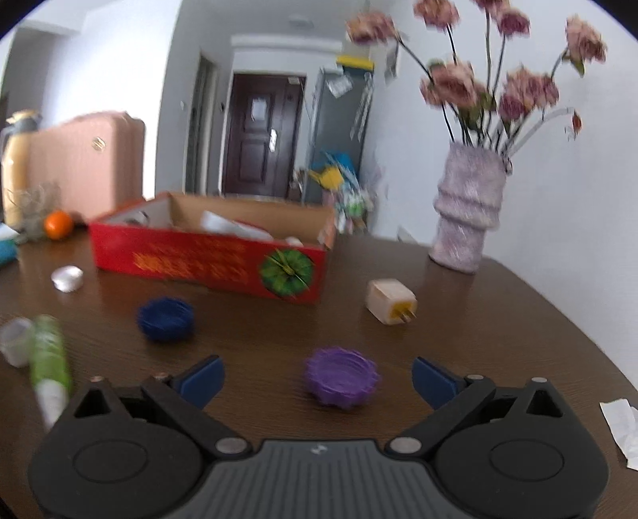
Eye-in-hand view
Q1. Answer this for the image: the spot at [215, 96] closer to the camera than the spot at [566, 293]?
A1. No

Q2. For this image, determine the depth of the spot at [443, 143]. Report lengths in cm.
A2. 103.7 cm

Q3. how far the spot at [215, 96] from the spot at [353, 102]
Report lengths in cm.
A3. 211.8 cm

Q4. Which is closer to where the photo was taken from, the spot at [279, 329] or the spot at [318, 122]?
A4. The spot at [279, 329]

